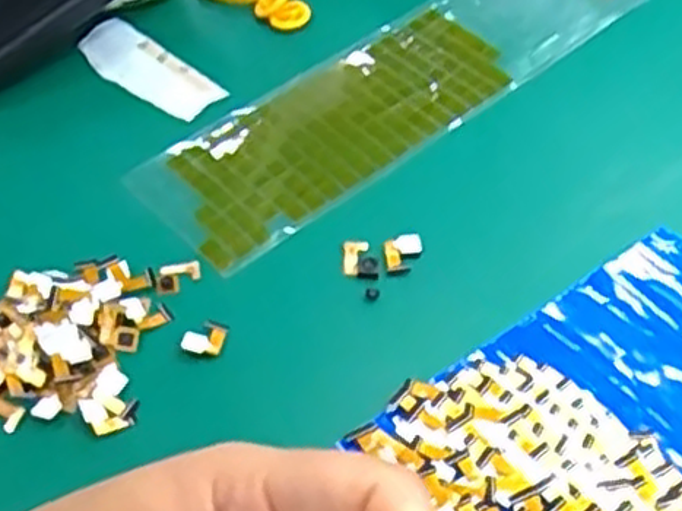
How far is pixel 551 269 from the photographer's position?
0.383m

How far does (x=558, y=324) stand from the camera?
362mm

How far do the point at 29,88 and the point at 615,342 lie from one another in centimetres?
29.0

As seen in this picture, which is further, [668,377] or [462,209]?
[462,209]

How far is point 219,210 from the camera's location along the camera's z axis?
0.391 m

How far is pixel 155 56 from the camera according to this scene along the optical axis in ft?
1.485

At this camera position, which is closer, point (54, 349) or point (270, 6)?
point (54, 349)

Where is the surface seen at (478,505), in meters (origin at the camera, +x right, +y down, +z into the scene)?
(0.046, 0.084, 0.308)

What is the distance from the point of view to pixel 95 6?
0.443m

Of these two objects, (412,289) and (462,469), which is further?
(412,289)

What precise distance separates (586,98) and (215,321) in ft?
0.704

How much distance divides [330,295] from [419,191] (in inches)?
2.67

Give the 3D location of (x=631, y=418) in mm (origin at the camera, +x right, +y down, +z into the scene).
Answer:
(104, 58, 335)

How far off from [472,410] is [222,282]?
0.111 metres

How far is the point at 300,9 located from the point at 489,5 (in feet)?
0.323

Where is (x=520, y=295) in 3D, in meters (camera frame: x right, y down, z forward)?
(0.071, 0.016, 0.374)

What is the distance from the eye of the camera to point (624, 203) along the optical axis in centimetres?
41.0

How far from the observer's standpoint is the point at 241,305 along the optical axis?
0.362 m

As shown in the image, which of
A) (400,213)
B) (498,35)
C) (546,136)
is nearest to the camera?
(400,213)

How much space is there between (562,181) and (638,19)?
4.79 inches

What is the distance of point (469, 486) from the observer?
0.313m

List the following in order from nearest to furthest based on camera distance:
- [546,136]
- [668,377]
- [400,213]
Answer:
[668,377]
[400,213]
[546,136]

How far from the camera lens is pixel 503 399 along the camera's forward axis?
33.6 cm
